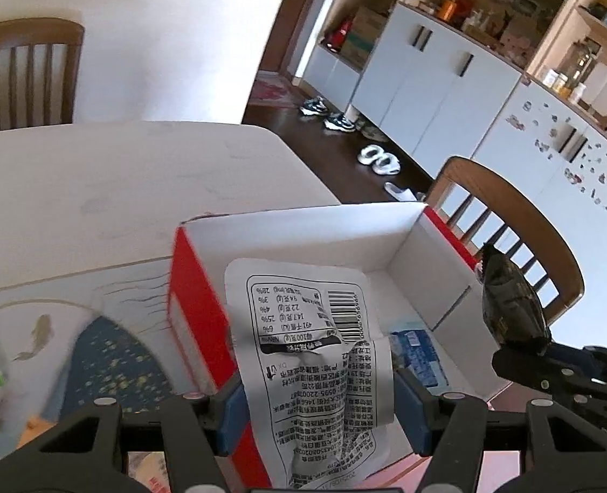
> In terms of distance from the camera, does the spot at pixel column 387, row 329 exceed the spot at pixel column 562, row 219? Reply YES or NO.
NO
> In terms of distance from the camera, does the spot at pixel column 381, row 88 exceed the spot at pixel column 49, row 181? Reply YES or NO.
YES
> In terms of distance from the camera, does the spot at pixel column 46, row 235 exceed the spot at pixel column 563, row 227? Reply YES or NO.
NO
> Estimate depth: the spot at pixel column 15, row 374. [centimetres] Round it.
25
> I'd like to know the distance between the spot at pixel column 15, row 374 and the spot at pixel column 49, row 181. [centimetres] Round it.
25
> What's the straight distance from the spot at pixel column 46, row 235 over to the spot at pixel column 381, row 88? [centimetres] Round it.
239
